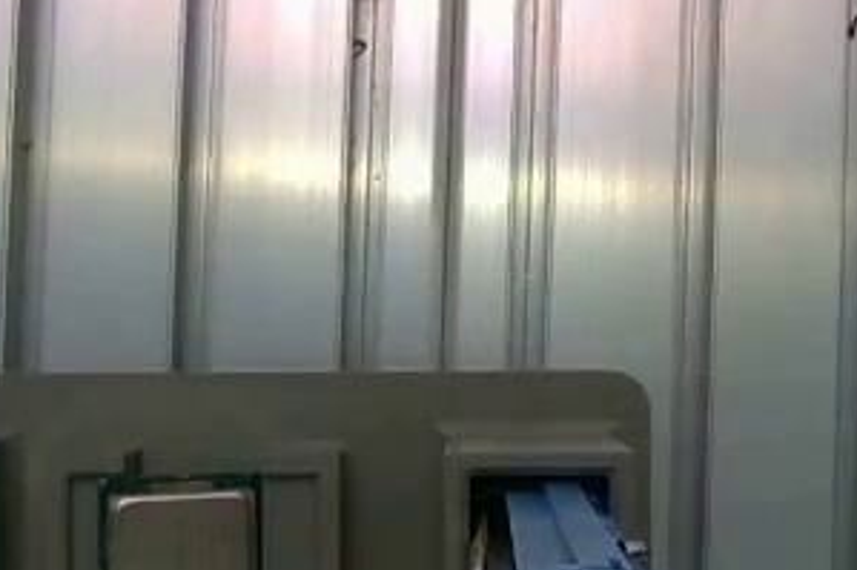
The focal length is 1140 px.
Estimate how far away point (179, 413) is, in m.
0.26
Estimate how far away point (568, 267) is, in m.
0.27
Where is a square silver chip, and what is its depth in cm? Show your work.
Pixel: (182, 545)
Opposite edges: (107, 559), (253, 559)
Apparent size = 253 - 107 = 146 px
Physical size ≈ 3.2 cm
Depth = focal length * physical size / apparent size = 1140 * 3.2 / 146 = 25.0 cm
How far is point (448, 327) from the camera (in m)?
0.27
